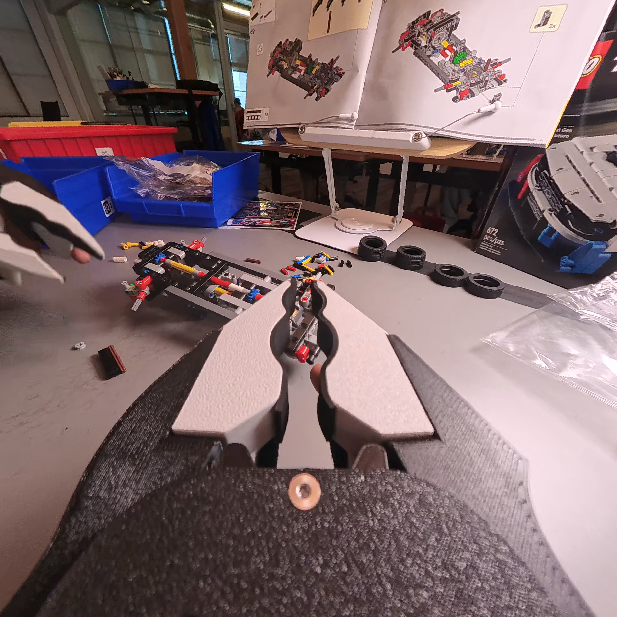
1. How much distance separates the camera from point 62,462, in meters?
0.175
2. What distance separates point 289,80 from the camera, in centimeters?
43.9
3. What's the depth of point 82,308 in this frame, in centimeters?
30.8
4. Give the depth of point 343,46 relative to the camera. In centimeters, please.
38.2
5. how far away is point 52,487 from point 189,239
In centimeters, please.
39.9
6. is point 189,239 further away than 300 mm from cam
Yes.
